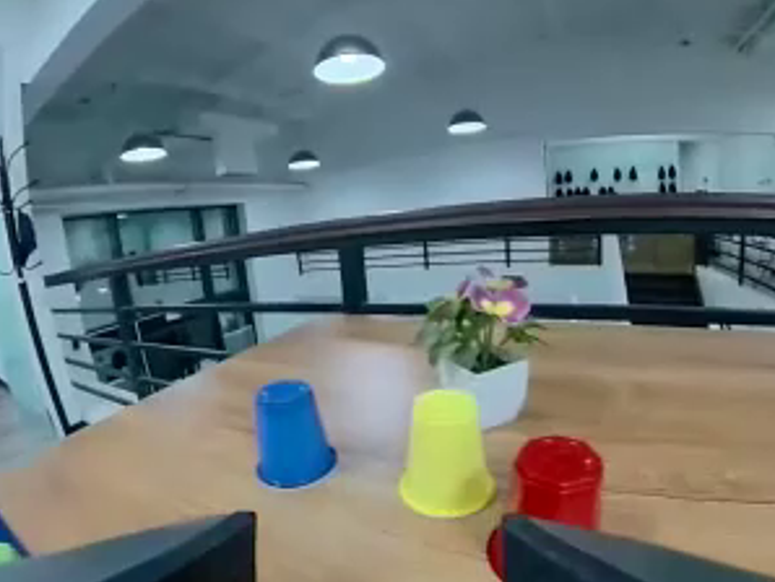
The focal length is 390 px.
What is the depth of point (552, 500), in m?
0.18
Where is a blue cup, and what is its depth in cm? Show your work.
Pixel: (295, 455)
Endpoints: (256, 436), (323, 431)
Size in pixels = √((323 - 256)² + (436 - 431)²) = 67 px
Real size ≈ 5.7 cm
Distance = focal length · real size / size in pixels = 390 · 5.7 / 67 = 33.2 cm
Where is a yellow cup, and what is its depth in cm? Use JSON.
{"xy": [443, 484], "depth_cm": 26.7}
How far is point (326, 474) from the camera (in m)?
0.33
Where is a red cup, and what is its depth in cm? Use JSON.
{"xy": [560, 468], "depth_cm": 19.1}
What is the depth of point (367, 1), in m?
3.19
